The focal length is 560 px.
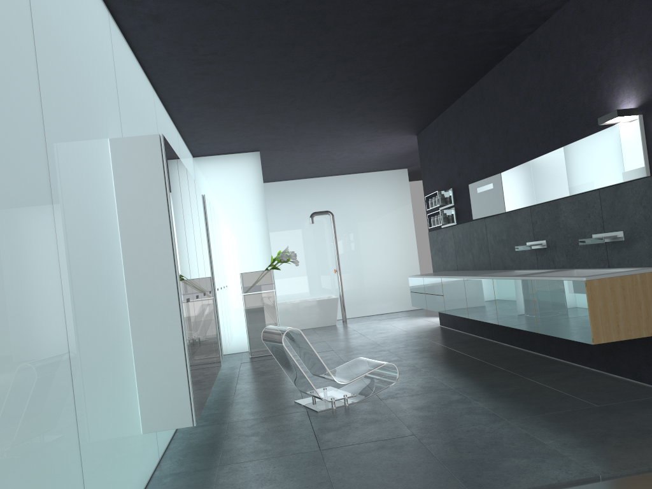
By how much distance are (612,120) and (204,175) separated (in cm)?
748

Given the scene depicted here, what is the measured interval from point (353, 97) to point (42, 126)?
18.9ft

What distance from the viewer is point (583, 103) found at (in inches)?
222

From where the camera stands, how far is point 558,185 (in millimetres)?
6205

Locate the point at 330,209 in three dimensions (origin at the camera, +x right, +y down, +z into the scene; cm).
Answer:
(11, -123, 1482)

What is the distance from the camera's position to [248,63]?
20.7 feet

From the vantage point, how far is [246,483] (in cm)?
391

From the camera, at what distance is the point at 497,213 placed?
25.5ft

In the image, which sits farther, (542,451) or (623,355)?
(623,355)

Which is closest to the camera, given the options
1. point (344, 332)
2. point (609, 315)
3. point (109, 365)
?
point (109, 365)

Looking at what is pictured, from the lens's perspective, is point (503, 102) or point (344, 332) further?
point (344, 332)

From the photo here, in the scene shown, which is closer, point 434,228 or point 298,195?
point 434,228

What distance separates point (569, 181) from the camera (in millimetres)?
5974

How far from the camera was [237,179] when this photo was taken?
10753 millimetres

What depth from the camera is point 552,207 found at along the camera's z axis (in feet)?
21.0

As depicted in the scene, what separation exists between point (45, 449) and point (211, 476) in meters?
1.91

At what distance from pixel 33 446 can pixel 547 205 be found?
228 inches

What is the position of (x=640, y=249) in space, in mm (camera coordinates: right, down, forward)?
(2796, -67, 5024)

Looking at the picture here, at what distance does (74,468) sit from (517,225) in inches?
238

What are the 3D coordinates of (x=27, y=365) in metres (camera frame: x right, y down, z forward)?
(-1.24, 0.45, 2.35)

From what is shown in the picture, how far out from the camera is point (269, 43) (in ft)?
19.1

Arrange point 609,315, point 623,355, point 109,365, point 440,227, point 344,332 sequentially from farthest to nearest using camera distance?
point 344,332
point 440,227
point 623,355
point 609,315
point 109,365

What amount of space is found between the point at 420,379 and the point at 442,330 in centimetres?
406
